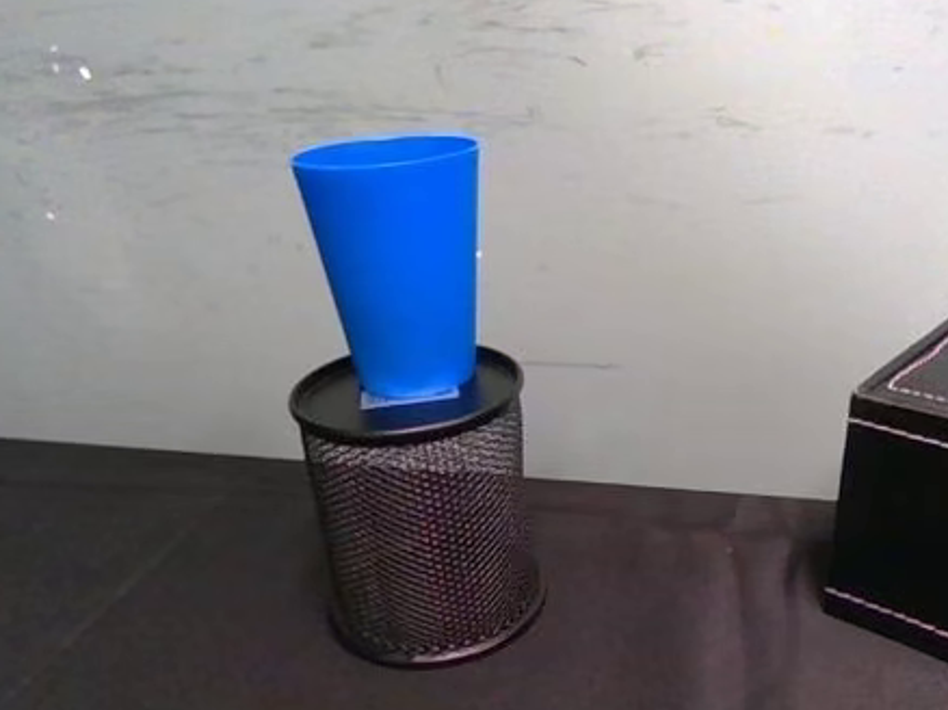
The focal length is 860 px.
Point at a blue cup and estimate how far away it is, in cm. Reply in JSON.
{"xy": [392, 202], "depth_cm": 26.0}
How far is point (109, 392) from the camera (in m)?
0.84
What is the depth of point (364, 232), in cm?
26.6
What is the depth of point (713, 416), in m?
0.68
